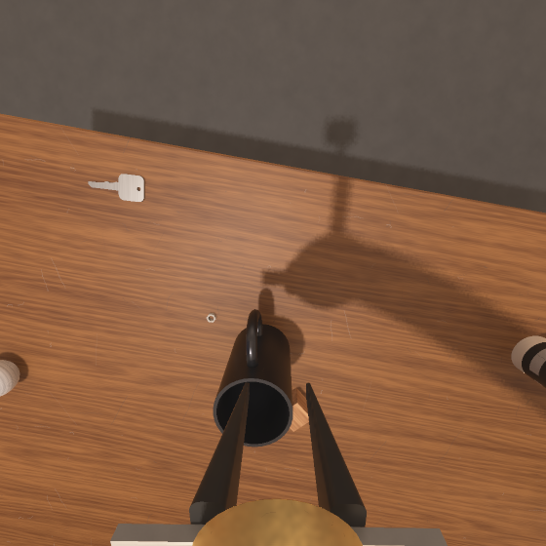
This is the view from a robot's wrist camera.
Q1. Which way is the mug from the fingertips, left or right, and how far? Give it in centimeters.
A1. That's 0.9 centimetres left.

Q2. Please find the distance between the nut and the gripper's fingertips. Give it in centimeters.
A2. Looks like 17.6 centimetres.

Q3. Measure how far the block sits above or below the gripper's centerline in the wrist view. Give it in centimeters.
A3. Offset is 12.8 centimetres down.

